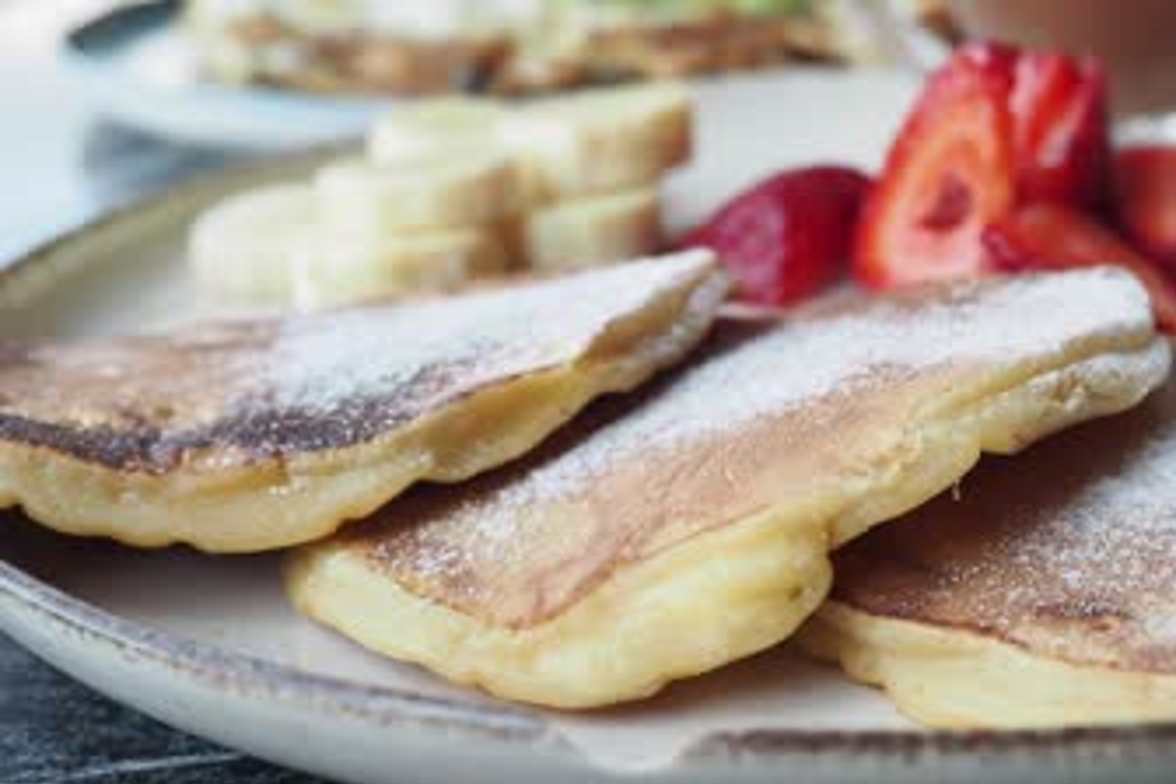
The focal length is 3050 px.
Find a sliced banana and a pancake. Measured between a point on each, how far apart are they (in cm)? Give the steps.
Sliced banana: at (393, 264), depth: about 39.8 cm
Pancake: at (722, 488), depth: about 29.2 cm
Difference across the image: about 5.4 cm
Depth difference = 39.8 - 29.2 = 10.6 cm
Straight-line distance = sqrt(difference across the image^2 + depth difference^2) = sqrt(5.4^2 + 10.6^2) = 11.9 cm
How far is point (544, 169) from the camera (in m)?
0.420
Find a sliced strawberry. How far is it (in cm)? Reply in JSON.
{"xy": [1090, 250], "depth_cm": 38.3}
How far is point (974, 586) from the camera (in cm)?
29.1
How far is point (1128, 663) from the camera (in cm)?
27.7
